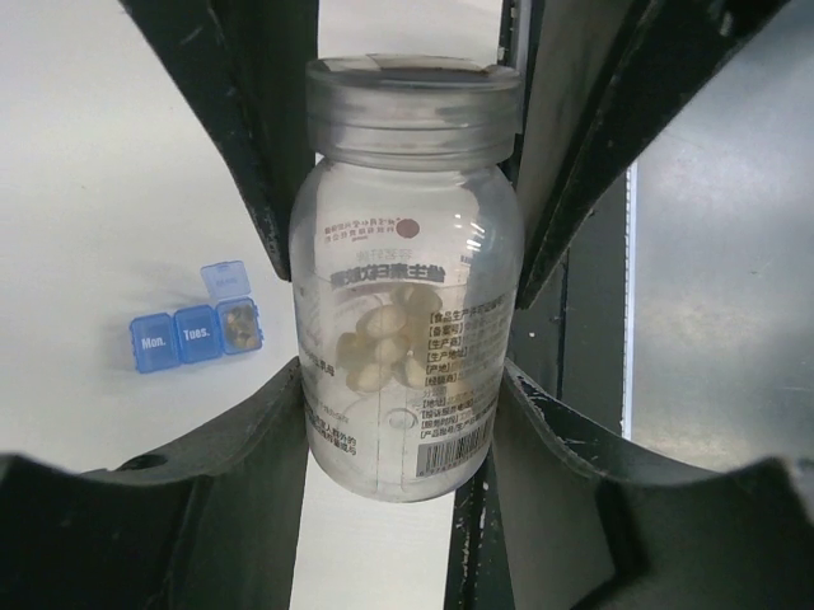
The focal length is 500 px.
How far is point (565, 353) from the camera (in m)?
0.423
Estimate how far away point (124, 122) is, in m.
0.386
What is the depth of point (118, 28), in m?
0.398
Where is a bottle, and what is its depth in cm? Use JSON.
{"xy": [405, 244], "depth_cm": 9.3}
